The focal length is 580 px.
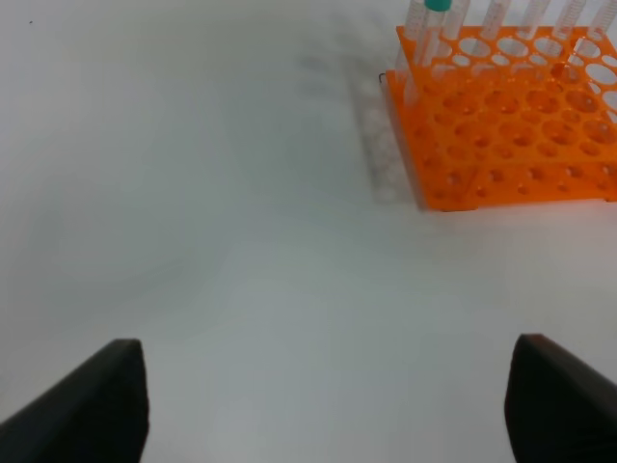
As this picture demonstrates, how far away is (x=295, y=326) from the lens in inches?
14.58

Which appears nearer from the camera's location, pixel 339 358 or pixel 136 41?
pixel 339 358

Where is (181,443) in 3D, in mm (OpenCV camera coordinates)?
(-72, 113, 319)

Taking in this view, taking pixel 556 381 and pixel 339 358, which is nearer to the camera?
pixel 556 381

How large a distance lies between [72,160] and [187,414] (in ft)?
0.698

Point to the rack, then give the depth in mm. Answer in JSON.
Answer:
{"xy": [501, 135], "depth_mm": 458}

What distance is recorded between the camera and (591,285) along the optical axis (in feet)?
1.374

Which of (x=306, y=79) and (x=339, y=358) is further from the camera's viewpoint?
(x=306, y=79)

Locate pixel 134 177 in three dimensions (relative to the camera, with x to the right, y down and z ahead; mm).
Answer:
(-131, -42, 428)

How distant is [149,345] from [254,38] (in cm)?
32.0

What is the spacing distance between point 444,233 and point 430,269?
0.037 metres

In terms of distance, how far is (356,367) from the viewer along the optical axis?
35.8cm

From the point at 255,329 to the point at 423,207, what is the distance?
16.5 cm

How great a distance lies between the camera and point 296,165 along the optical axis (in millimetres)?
457

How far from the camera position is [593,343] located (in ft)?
1.276

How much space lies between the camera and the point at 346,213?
432 millimetres

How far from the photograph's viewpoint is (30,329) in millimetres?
348

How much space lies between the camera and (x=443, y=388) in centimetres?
35.7
